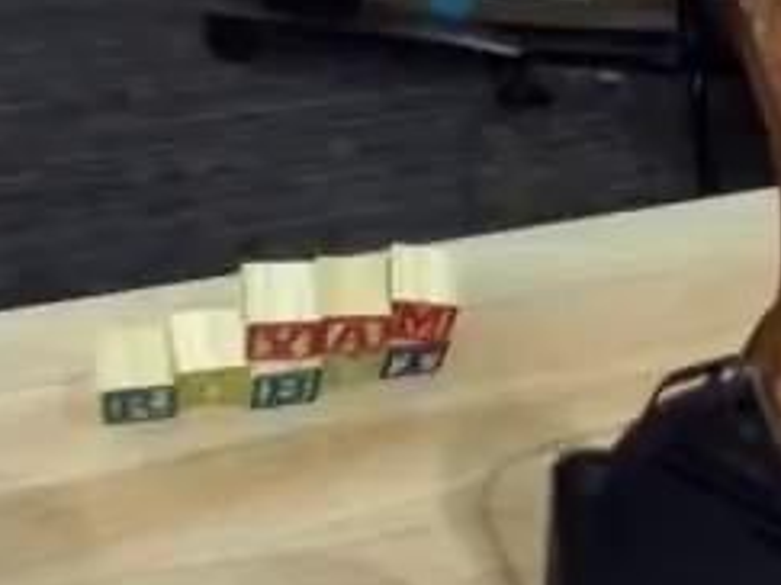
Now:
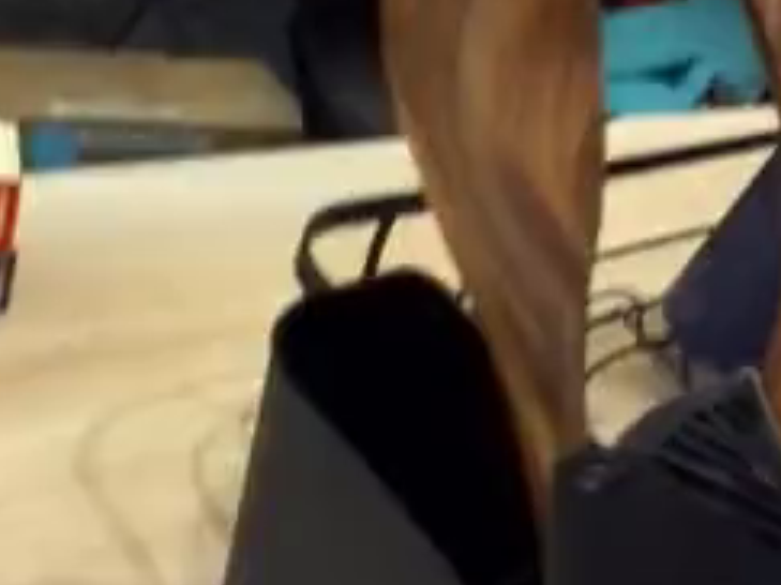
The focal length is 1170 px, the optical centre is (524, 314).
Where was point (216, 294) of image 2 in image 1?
[585, 357]
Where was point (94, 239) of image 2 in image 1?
[506, 296]
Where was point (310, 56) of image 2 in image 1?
out of view
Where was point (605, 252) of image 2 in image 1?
out of view
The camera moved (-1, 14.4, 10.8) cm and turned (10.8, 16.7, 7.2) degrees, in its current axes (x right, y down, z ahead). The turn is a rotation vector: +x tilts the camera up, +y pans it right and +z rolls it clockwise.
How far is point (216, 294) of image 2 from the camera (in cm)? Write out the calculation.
In image 1: (585, 357)
Lens distortion: small
Without the rotation = (585, 357) rotated by (-10.8, -16.7, -7.2) degrees = (255, 601)
Disparity in y = 601 - 294 = 307 px
Pixels from centre = 601 - 314 = 287 px
Depth = (focal length * move down - pixels from centre * move ahead) / disparity = (1170 * 14.4 - 287 * 10.8) / 307 = (16848 - 3099.6) / 307 = 13748.4 / 307 = 44.8 cm
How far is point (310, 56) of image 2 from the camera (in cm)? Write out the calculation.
In image 1: out of view, so can't triangulate
Depth: about 176.0 cm
